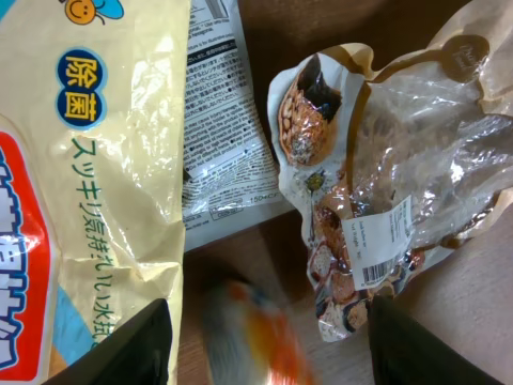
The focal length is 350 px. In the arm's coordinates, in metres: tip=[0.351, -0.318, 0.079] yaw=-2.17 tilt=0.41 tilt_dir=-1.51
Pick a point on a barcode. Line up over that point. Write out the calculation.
Barcode: pixel (374, 272)
Going straight down, the gripper lands at: (222, 237)
Gap right in the picture ≈ 0.082 m
Gap up in the picture ≈ -0.028 m
Picture right, in the arm's axes = (cos(yaw), sin(yaw)) = (cos(-2.17), sin(-2.17)) = (-0.564, -0.826)
Picture up, in the arm's axes = (-sin(yaw), cos(yaw)) = (0.826, -0.564)
Move = gap right · picture right + gap up · picture up = 0.082 · (-0.564, -0.826) + (-0.028) · (0.826, -0.564) = (-0.069, -0.052) m
Target = tip + move = (0.351, -0.318) + (-0.069, -0.052) = (0.282, -0.370) m
Length of the move = √((-0.069)² + (-0.052)²) = 0.086 m
Already lined up (within 0.02 m)? 0.086 ≥ 0.02, so no
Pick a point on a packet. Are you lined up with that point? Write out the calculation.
Packet: pixel (419, 142)
Going straight down, the gripper lands at: (222, 237)
Gap right in the picture ≈ 0.094 m
Gap up in the picture ≈ 0.043 m
Picture right, in the arm's axes = (cos(yaw), sin(yaw)) = (cos(-2.17), sin(-2.17)) = (-0.564, -0.826)
Picture up, in the arm's axes = (-sin(yaw), cos(yaw)) = (0.826, -0.564)
Move = gap right · picture right + gap up · picture up = 0.094 · (-0.564, -0.826) + 0.043 · (0.826, -0.564) = (-0.017, -0.102) m
Target = tip + move = (0.351, -0.318) + (-0.017, -0.102) = (0.334, -0.420) m
Length of the move = √((-0.017)² + (-0.102)²) = 0.103 m
Lined up (within 0.02 m)? 0.103 ≥ 0.02, so no
